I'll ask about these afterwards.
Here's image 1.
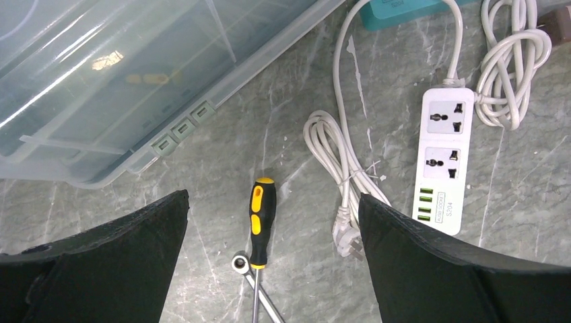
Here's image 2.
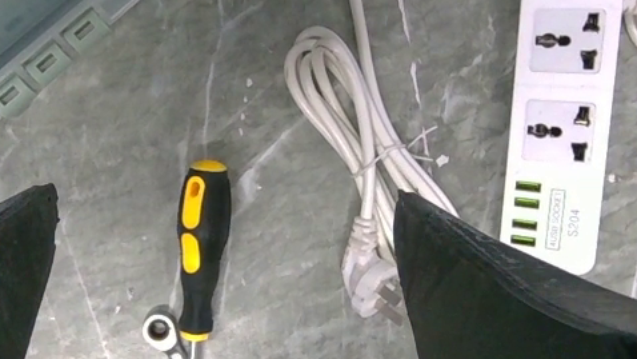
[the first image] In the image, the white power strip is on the right.
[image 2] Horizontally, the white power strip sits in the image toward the right.
